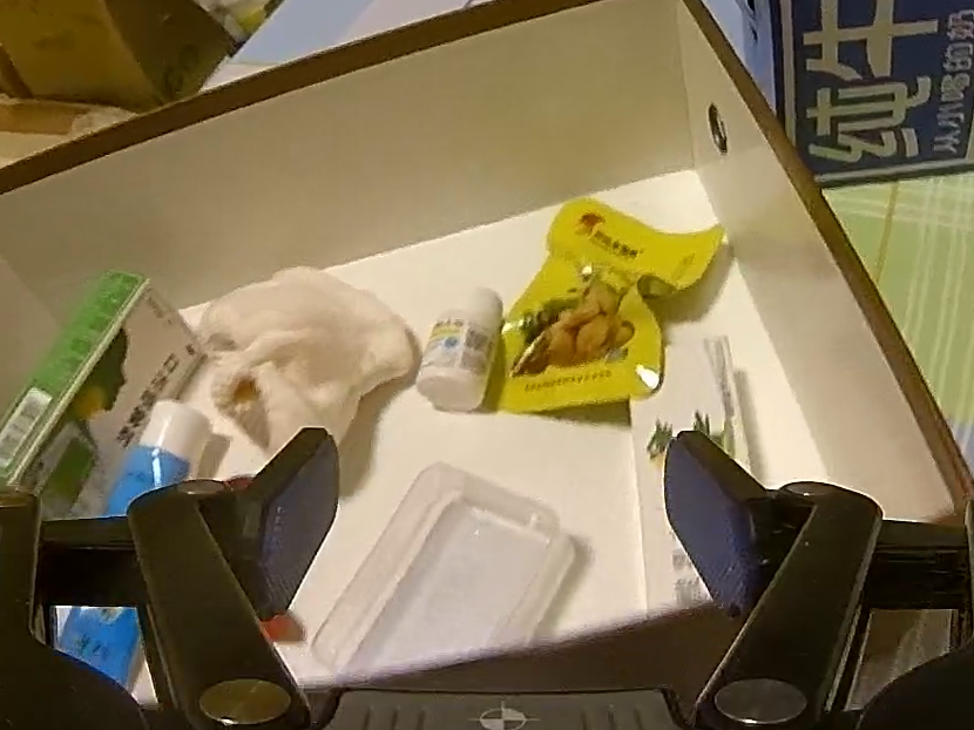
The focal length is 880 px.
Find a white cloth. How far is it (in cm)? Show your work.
Location: (316, 336)
Edge pixels: (236, 289), (353, 420)
Span in the image = √((353 − 236)² + (420 − 289)²) = 176 px
Actual span ≈ 7.1 cm
Distance from the camera = focal length × actual span ÷ span in the image = 880 × 7.1 ÷ 176 = 35.5 cm
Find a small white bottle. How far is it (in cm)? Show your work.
Location: (459, 349)
Edge pixels: (445, 411), (475, 289)
Span in the image = √((475 − 445)² + (411 − 289)²) = 126 px
Actual span ≈ 5.2 cm
Distance from the camera = focal length × actual span ÷ span in the image = 880 × 5.2 ÷ 126 = 36.3 cm
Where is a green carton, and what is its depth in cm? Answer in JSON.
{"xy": [65, 378], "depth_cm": 34.0}
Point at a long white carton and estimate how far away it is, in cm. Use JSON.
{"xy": [722, 387], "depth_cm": 30.7}
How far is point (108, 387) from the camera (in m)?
0.35
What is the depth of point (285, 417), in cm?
31.8
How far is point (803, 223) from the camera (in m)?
0.26
